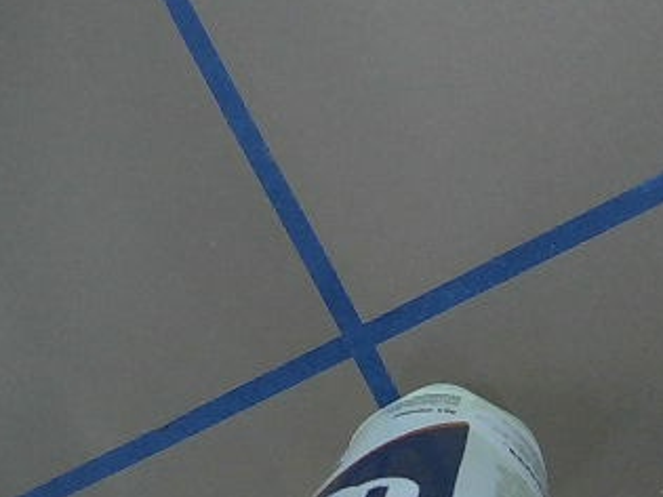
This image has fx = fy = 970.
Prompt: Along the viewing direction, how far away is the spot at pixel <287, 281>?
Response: 406 mm

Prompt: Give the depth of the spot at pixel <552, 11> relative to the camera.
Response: 382 mm

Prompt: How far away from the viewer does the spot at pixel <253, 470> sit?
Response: 411 mm

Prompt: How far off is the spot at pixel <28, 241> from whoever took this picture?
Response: 431 mm

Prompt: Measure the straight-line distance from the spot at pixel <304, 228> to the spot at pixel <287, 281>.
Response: 23 mm

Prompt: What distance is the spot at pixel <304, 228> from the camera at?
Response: 404 mm

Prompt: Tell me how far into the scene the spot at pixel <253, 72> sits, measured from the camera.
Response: 407 mm

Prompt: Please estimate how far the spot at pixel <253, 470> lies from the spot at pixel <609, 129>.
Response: 199 mm

